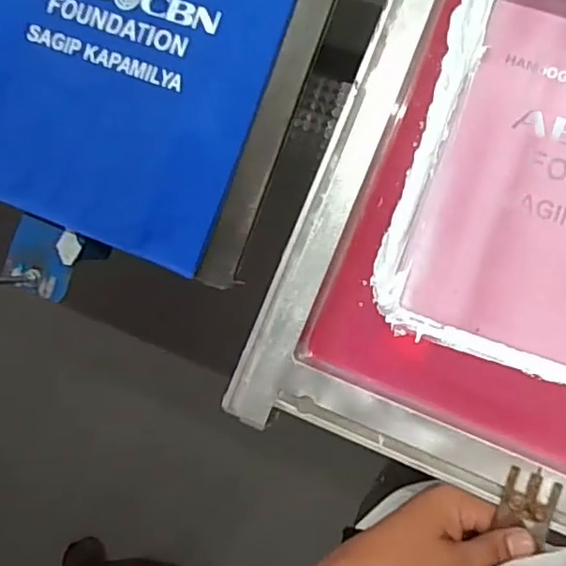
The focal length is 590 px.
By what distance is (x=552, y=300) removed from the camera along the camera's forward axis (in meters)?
0.441

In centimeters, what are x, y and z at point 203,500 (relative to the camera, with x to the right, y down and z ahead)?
(-20.8, 63.5, 195.6)

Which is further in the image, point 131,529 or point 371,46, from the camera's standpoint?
point 131,529

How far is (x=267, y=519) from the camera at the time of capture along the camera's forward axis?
1.993 m

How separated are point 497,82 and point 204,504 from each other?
1.767 meters

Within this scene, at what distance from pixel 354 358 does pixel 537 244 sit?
0.597ft

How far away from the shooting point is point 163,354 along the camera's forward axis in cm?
185.7

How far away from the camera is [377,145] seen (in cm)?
46.7

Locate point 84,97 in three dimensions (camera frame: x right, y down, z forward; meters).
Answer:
(-0.191, -0.190, 0.623)

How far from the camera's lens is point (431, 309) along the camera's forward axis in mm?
469

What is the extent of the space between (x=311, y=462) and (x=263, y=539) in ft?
0.863

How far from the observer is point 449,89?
0.461 meters

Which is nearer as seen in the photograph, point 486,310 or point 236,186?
point 486,310

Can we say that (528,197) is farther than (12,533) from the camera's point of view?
No

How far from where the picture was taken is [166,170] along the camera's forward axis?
1.953 feet

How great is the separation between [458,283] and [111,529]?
1680 mm

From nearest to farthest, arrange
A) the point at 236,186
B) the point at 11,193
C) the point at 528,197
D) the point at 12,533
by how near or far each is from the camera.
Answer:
the point at 528,197, the point at 236,186, the point at 11,193, the point at 12,533

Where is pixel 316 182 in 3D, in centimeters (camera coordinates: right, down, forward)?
(2.9, -8.4, 47.9)

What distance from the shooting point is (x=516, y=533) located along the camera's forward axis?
41.1 cm

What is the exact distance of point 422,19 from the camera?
17.73 inches

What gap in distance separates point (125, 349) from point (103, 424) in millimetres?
225

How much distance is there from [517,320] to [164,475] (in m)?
1.628

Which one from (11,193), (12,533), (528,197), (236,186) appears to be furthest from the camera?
(12,533)
